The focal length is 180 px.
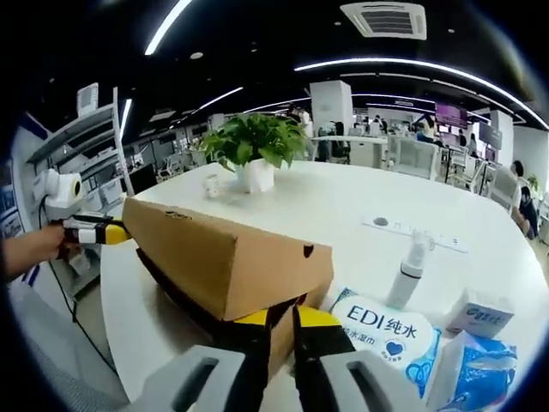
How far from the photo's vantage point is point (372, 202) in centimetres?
50.7

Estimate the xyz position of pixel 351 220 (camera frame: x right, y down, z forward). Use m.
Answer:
(0.172, -0.003, 0.429)

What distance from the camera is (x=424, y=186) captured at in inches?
23.70

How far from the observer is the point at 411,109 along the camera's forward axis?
173.09 inches

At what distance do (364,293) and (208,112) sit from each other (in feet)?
24.39

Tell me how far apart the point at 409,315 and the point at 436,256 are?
233mm

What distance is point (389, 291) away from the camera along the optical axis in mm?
229

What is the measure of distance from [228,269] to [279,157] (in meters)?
0.58

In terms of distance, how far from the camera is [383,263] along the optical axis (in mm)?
287

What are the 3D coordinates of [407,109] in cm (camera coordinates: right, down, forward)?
(457.4, -410.8, 449.8)

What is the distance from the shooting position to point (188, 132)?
547.5 cm

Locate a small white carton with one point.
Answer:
[481,311]

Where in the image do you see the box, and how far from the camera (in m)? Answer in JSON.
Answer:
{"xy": [223, 266], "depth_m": 0.068}

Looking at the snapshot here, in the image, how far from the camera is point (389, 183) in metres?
0.65

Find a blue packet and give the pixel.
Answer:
(485, 365)

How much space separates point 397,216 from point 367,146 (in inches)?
109.37

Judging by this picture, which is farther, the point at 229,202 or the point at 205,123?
the point at 205,123

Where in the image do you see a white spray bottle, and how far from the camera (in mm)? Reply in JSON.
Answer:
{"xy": [407, 270], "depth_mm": 158}

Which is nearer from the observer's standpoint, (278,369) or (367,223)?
(278,369)

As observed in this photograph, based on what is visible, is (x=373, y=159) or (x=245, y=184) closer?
(x=245, y=184)

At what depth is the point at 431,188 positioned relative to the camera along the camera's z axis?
1.909 feet
